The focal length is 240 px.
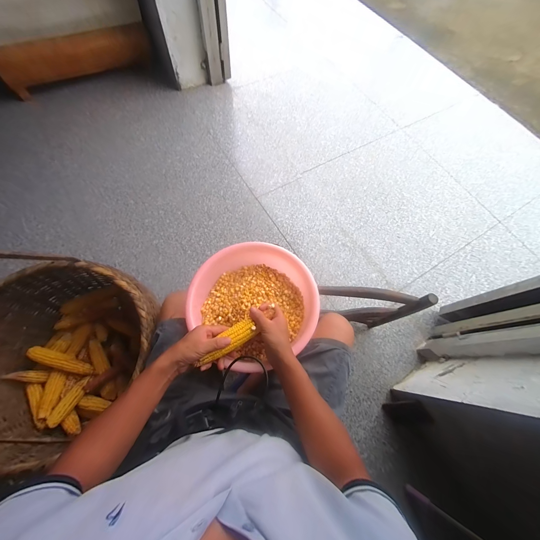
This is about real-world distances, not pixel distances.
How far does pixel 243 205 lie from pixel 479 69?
87.09 inches

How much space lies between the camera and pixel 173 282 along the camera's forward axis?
1.053m

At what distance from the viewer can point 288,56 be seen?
5.510 ft

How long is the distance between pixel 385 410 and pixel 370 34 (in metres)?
2.558

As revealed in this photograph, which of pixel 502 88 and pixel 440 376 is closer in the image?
pixel 440 376

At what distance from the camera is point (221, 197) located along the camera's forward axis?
1230 millimetres

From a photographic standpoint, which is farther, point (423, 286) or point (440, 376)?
point (423, 286)

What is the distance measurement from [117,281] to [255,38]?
1.988 meters

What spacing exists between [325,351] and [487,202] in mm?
1350

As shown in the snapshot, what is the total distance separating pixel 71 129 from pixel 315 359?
1.711 meters

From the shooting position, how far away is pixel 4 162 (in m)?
1.190

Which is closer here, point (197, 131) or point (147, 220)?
point (147, 220)

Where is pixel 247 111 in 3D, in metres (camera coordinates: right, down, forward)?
(-0.137, -0.967, 1.477)

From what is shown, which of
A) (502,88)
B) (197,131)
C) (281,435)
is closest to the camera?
(281,435)

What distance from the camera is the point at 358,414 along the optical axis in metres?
0.912

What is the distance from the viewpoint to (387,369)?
98.0cm

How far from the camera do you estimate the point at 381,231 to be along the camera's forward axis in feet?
3.949

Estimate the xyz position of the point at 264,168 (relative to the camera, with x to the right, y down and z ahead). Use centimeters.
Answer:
(-2.9, -55.0, 130.7)

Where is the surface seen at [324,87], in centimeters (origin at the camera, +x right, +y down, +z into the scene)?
(35.8, -119.0, 158.0)

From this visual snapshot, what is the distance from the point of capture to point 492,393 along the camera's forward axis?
0.569 meters

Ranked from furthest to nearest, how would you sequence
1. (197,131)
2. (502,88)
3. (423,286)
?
(502,88)
(197,131)
(423,286)

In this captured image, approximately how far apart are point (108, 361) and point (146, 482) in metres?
0.692
